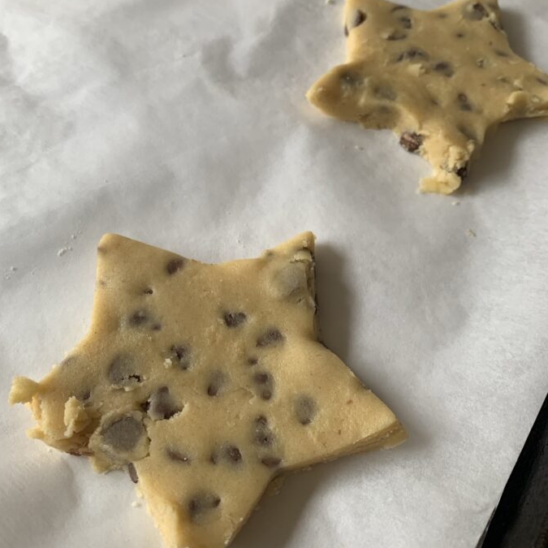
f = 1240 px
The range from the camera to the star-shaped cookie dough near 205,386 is 0.28 m.
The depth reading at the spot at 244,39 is 0.36 m.
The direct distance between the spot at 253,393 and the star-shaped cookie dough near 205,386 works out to 0.01 m.
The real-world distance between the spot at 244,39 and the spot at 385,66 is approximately 0.04 m.
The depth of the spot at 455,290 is 0.30 m.
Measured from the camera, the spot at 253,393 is 0.28 m away.
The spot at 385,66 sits 0.34 m from the camera.
